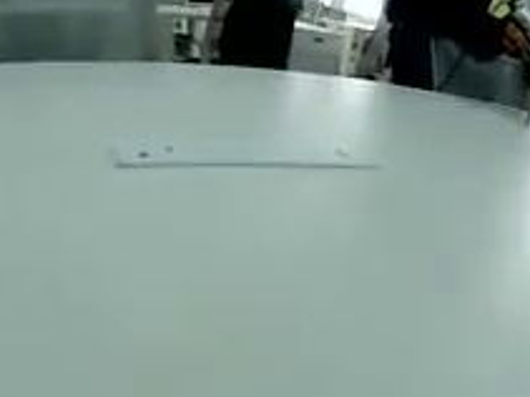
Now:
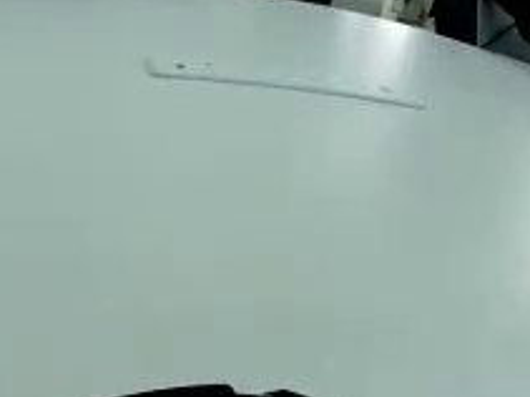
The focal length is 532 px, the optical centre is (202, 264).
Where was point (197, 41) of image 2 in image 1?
[159, 124]
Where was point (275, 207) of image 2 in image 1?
[240, 288]
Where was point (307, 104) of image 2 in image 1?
[267, 179]
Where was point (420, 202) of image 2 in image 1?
[379, 265]
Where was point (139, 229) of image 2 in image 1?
[116, 323]
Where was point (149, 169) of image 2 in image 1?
[121, 262]
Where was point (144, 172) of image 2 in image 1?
[117, 265]
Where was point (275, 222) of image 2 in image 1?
[241, 303]
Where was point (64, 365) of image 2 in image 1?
out of view
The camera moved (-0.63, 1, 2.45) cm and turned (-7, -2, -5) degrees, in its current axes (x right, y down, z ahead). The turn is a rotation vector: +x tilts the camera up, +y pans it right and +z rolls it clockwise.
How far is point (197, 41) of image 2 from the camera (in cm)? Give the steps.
Match in image 1: (159, 124)
Lens distortion: too large to triangulate
Depth ≈ 57.4 cm
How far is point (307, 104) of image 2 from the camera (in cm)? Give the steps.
Match in image 1: (267, 179)
Lens distortion: too large to triangulate
Depth ≈ 45.5 cm
